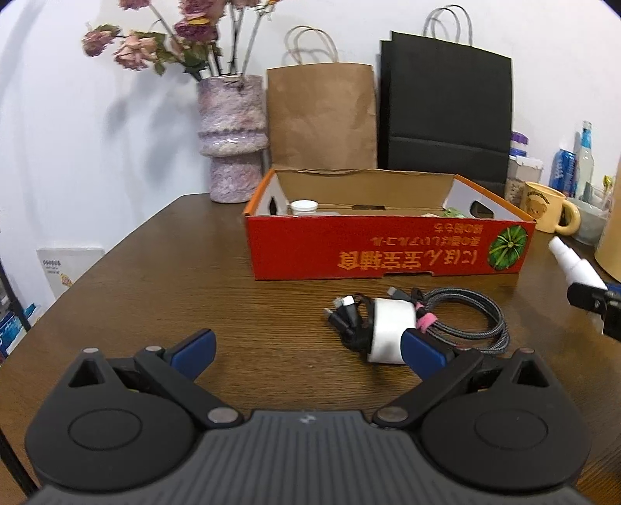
depth of the surface at (89, 219) relative to the surface at (379, 265), how much more
Report lengths in mm. No need to be exact. Number only.
411
Checking: how far is the surface at (321, 331) from my camera right now in mm? No need to be exact. Number only.
232
Could you check if the surface at (440, 164) is closer to the camera than 900 millimetres? Return a boolean.
true
Looking at this photo, would you say the surface at (448, 43) is nearer to the camera than the surface at (282, 319)? Return a boolean.
false
need distance the surface at (321, 331) to the surface at (89, 219)
Report lengths in mm. No need to be exact. Number only.
851
Given 880 millimetres, is the surface at (131, 141) nearer the camera than that? Return a boolean.
true
How far apart are the surface at (282, 319) and the surface at (448, 43) in real space, point to point in mm? No need to be exact. Number only.
535
